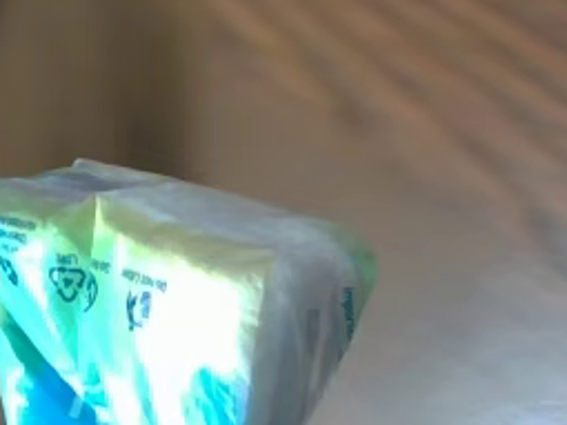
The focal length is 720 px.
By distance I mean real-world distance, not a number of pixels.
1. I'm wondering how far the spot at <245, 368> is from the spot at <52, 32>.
About 399 mm
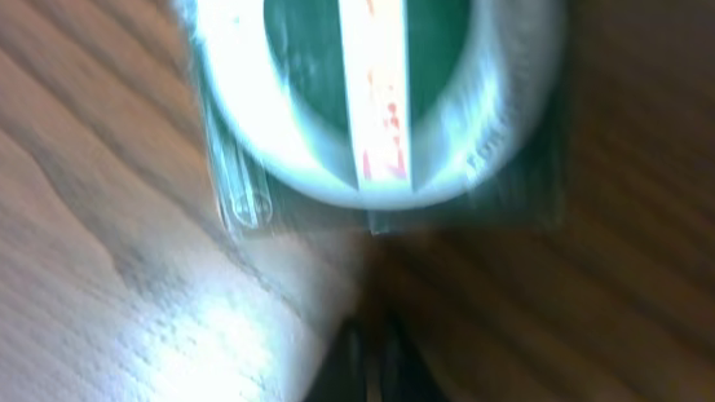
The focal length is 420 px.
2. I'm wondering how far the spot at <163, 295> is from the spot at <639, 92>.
About 121 mm
